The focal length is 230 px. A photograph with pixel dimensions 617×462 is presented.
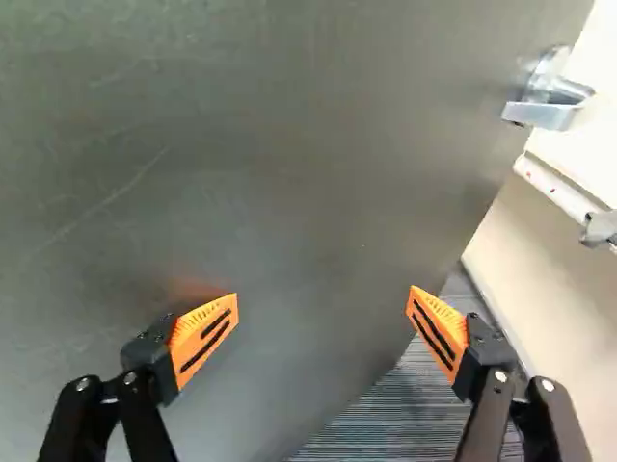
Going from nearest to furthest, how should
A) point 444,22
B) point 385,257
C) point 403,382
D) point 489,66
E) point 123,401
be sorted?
point 123,401, point 444,22, point 489,66, point 385,257, point 403,382

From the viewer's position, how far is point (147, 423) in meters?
0.083

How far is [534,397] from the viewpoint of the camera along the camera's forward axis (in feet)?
0.312

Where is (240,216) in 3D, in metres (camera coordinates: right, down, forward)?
(-0.047, -0.016, 0.142)

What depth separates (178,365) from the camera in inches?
4.64

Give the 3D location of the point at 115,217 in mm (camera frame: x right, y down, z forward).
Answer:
(-93, -11, 106)

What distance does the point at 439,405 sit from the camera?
2.880 ft

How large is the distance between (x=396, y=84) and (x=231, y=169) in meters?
0.120

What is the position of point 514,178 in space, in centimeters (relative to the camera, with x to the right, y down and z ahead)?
(94.3, -30.1, 108.1)

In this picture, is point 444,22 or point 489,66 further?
point 489,66

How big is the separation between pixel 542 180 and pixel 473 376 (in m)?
0.952

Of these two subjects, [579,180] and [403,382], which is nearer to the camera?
[579,180]

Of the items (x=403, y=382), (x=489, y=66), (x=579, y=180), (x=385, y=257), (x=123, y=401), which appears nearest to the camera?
(x=123, y=401)

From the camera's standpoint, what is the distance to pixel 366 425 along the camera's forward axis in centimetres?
84.2

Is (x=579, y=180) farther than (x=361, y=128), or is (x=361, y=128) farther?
(x=579, y=180)

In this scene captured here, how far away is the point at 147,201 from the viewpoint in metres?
0.110

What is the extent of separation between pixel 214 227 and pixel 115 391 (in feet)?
0.290

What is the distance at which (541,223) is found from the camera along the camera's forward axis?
92.9 cm

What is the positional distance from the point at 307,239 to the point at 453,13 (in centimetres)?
17.7

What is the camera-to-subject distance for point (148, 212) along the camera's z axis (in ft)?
0.370

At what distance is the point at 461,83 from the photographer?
0.183 metres

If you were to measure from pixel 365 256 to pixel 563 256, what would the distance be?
103.4 centimetres

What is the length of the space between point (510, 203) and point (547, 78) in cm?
110.8
